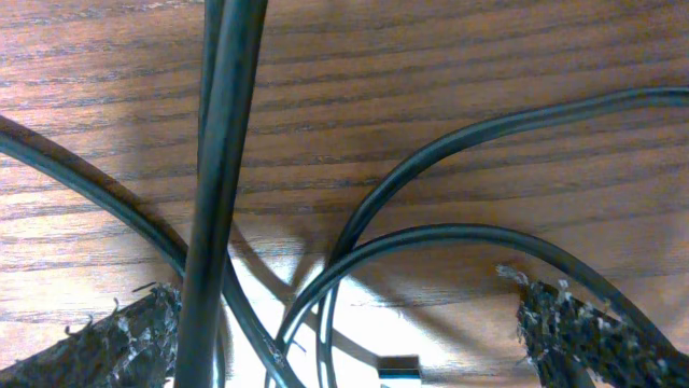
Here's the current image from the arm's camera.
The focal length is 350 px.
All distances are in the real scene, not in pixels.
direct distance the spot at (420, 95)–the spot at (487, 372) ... 82 mm.
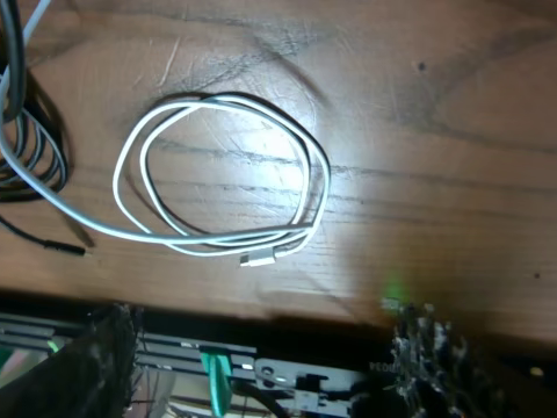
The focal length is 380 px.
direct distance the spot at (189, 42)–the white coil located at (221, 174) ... 68 mm.
